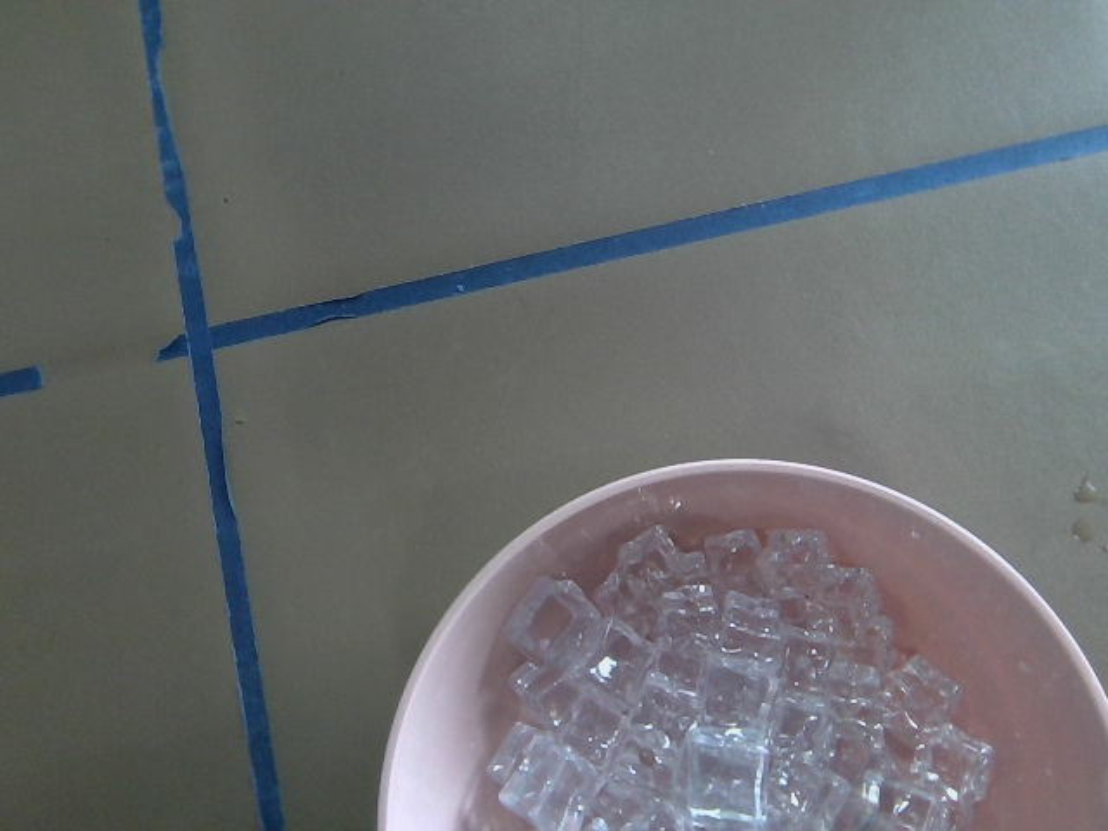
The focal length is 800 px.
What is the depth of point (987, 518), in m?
0.31
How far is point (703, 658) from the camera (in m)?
0.28
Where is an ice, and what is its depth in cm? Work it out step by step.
Location: (551, 624)
Edge pixels: (527, 657), (580, 591)
Size in the image = √((580 - 527)² + (657 - 591)²) = 85 px
Actual size ≈ 2.9 cm
Distance from the camera = focal length × actual size / size in the image = 800 × 2.9 / 85 = 27.3 cm
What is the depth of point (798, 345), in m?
0.32
